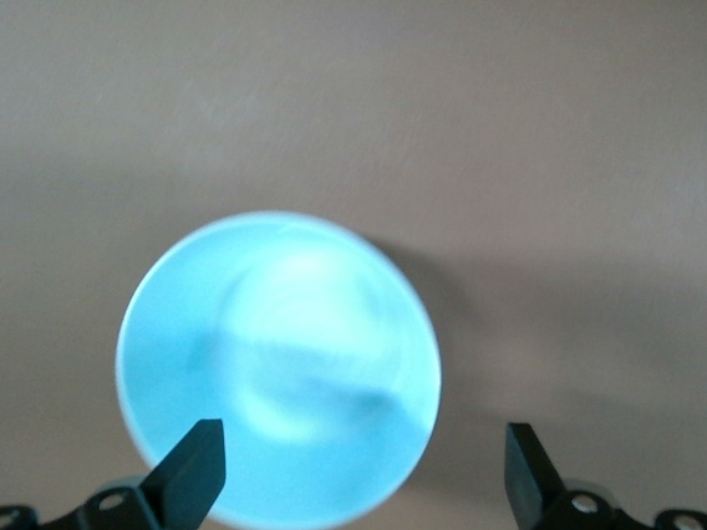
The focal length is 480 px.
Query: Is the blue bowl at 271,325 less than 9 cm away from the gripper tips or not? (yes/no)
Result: yes
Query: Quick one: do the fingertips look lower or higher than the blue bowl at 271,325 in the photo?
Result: lower
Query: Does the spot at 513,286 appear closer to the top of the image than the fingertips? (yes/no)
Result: yes
